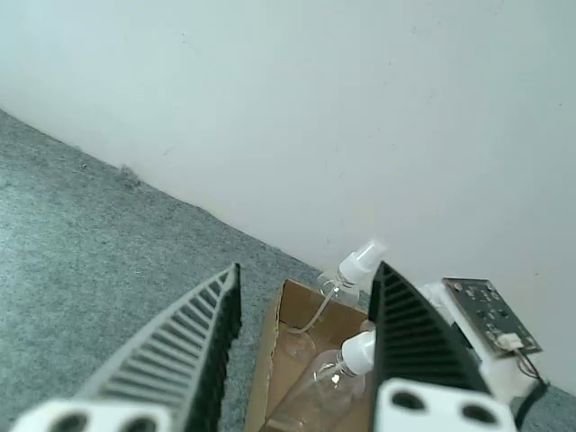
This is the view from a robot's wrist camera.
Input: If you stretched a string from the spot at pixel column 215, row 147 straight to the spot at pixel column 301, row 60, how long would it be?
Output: My estimate is 14.8 cm.
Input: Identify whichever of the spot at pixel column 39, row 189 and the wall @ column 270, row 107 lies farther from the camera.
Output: I'd go with the wall @ column 270, row 107.
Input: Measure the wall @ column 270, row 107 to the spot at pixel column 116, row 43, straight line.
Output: 18.8 cm or so.
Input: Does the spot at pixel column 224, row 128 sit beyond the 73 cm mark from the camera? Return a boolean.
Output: false
